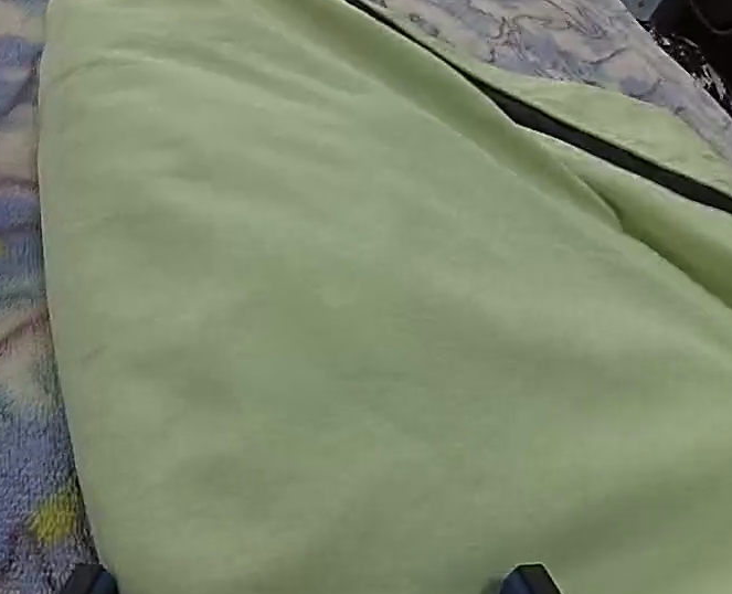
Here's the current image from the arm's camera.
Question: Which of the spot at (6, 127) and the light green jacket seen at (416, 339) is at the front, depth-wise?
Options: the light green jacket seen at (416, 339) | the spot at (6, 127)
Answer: the light green jacket seen at (416, 339)

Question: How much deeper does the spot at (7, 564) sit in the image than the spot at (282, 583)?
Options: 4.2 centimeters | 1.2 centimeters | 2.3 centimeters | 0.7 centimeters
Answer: 2.3 centimeters

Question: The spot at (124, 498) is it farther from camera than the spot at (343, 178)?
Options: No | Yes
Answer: No

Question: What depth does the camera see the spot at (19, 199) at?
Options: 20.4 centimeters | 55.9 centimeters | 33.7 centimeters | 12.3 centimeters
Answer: 20.4 centimeters

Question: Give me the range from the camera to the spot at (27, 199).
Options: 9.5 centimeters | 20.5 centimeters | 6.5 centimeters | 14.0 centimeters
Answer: 20.5 centimeters

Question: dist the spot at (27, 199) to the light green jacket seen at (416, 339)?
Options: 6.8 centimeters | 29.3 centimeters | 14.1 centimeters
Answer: 14.1 centimeters

